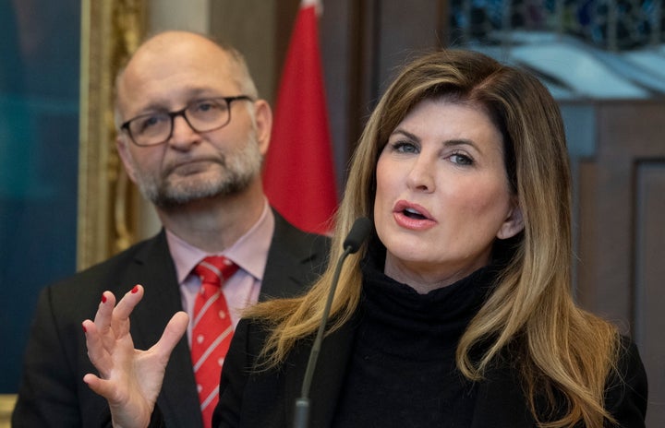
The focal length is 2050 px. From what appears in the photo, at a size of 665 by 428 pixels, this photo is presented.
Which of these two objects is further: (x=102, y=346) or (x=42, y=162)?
(x=42, y=162)

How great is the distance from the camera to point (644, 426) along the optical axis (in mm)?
3875

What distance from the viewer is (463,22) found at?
6656 millimetres

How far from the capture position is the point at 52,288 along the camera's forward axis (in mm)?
5046

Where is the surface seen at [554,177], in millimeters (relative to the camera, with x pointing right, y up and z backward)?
(433, 71, -3988)

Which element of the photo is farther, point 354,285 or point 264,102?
point 264,102

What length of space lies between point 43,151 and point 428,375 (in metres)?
2.32

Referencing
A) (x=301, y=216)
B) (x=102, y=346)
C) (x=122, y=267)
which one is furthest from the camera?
(x=301, y=216)

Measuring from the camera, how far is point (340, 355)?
394 cm

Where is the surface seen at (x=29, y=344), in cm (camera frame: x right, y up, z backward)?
(-74, -32, -496)

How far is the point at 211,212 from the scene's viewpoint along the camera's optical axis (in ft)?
16.8

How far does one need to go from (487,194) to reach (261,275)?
1282mm

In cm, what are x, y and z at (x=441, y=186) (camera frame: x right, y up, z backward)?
(20, 5, -380)

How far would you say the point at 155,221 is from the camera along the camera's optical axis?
6.38 meters

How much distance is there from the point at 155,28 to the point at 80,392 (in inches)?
73.5

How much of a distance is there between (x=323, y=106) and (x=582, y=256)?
951 millimetres

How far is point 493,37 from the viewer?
6.60 m

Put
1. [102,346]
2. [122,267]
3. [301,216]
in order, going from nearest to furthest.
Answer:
[102,346], [122,267], [301,216]

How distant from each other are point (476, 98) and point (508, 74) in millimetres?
121

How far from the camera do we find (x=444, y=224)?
150 inches

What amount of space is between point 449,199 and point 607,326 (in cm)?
44

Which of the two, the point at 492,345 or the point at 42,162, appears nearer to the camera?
the point at 492,345

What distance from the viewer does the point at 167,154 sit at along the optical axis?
16.9 feet
